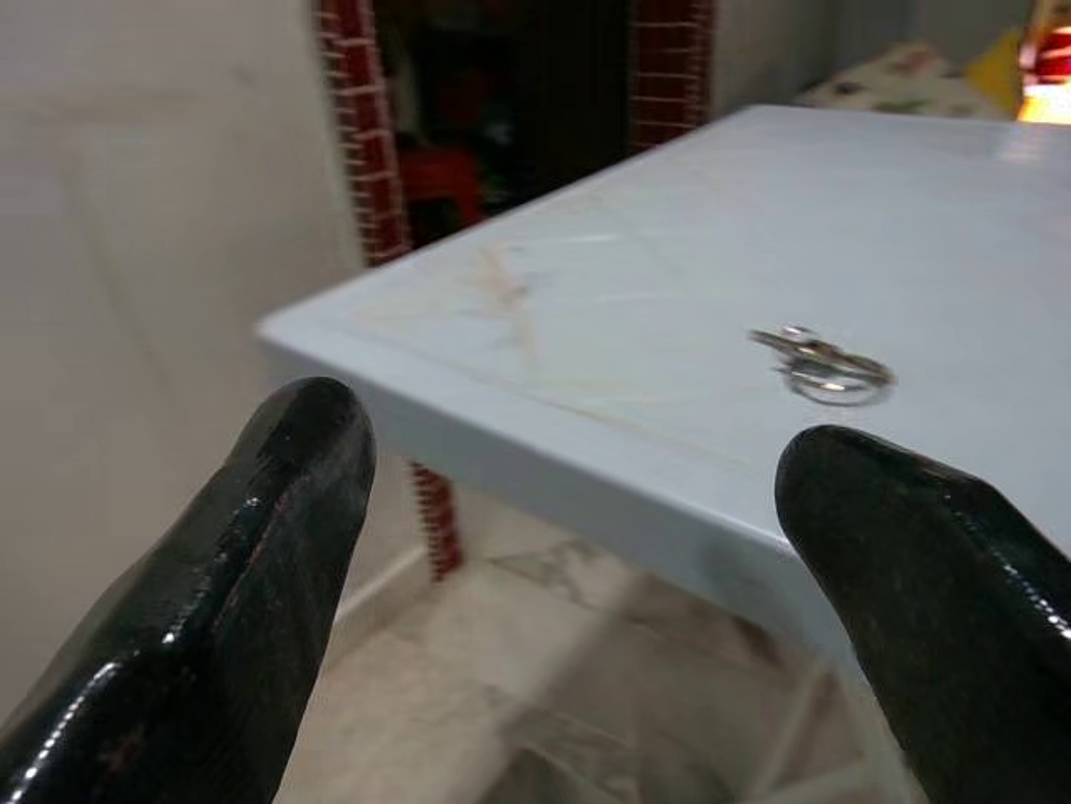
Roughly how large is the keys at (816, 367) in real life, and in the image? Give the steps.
Actual span ≈ 7.1 cm
Edge pixels: (749, 336), (881, 399)
Span in pixels = √((881 − 749)² + (399 − 336)²) = 146 px
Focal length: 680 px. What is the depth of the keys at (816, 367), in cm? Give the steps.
Depth = focal length × actual span ÷ span in pixels = 680 × 7.1 ÷ 146 = 33.1 cm
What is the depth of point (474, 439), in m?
0.305
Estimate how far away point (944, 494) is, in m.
0.073
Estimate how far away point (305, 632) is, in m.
0.075
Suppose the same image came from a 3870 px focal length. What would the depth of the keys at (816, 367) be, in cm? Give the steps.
Depth = focal length × actual span ÷ span in pixels = 3870 × 7.1 ÷ 146 = 188.2 cm
